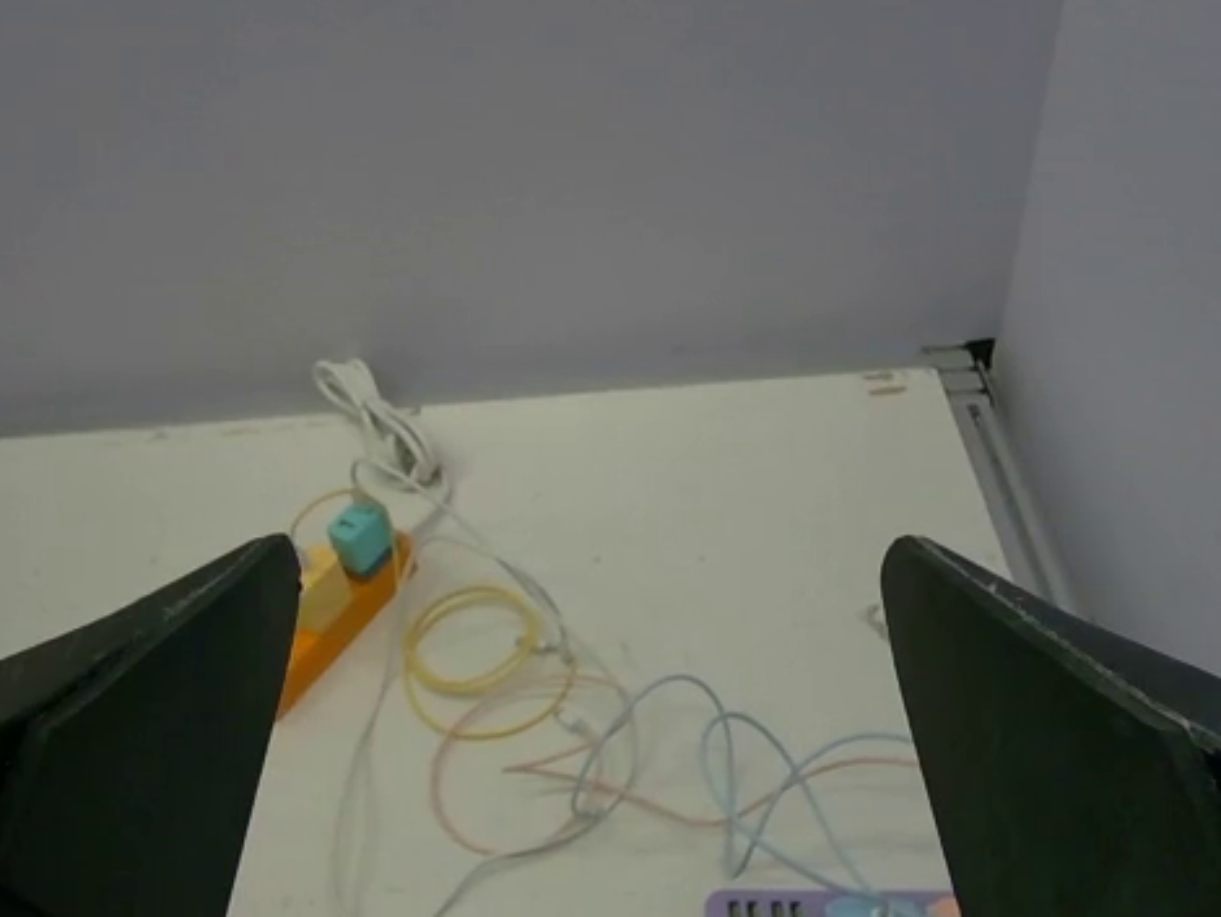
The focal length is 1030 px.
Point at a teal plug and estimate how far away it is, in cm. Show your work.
Location: (359, 536)
Edges: (347, 509), (379, 566)
Span in the image = sqrt((379 - 347)^2 + (566 - 509)^2) = 65 px
Physical span: about 4.6 cm
Distance = focal length * physical span / span in the image = 1030 * 4.6 / 65 = 72.9 cm
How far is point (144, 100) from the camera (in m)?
0.75
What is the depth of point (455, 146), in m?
0.77
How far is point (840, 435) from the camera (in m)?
0.81
